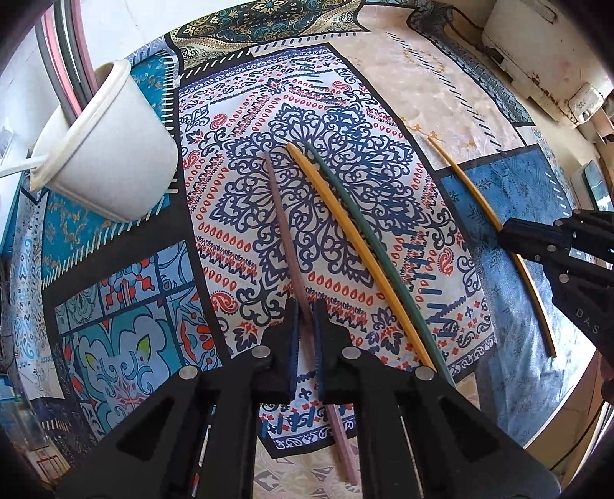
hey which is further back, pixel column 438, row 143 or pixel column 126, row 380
pixel column 438, row 143

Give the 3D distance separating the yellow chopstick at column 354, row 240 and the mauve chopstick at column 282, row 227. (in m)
roughly 0.043 m

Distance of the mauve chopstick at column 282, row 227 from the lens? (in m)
roughly 0.140 m

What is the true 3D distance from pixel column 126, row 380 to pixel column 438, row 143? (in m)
roughly 0.305 m

